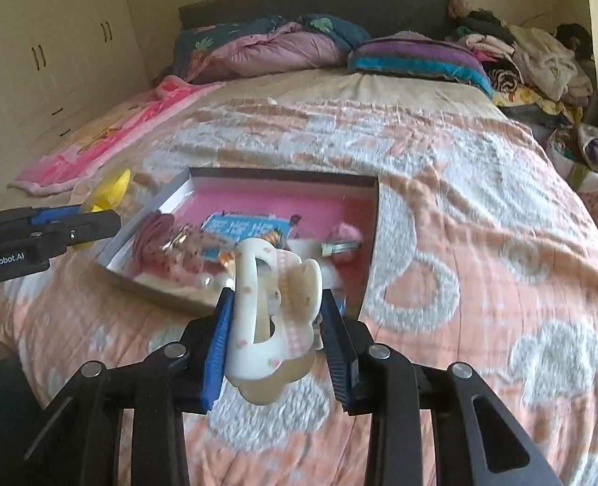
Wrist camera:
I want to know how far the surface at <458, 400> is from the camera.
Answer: 0.055 m
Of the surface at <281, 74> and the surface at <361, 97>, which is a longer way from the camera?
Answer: The surface at <281, 74>
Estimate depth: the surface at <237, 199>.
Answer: 0.406 m
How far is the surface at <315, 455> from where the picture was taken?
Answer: 0.171 m
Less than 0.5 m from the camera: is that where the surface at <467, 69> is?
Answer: No
